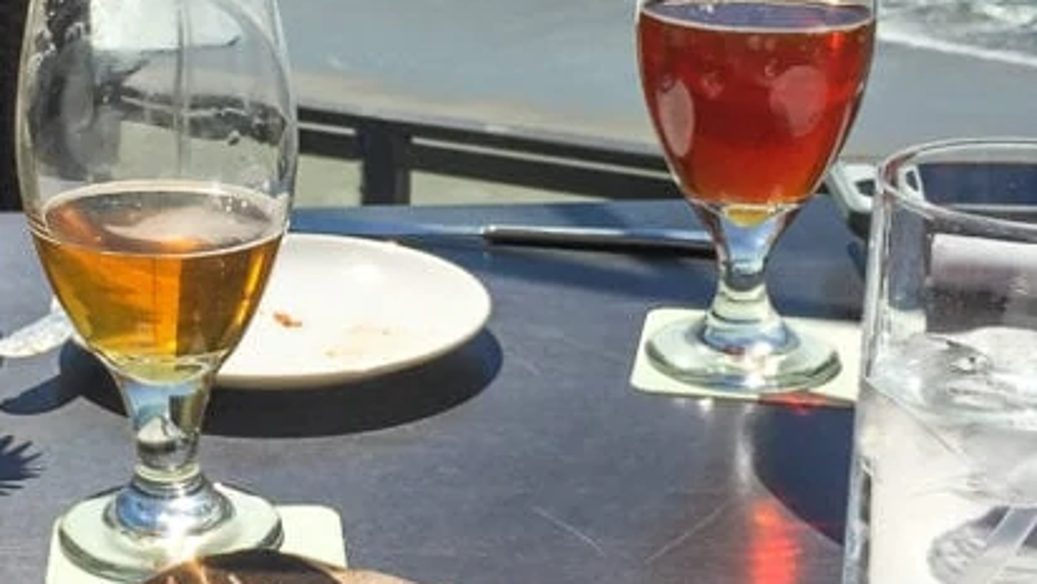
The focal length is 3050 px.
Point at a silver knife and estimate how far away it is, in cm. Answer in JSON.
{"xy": [560, 237], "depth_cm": 114.3}
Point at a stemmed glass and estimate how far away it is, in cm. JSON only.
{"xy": [157, 210], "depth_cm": 85.5}
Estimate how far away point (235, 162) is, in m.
0.860
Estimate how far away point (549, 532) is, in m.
0.886
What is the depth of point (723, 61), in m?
0.983
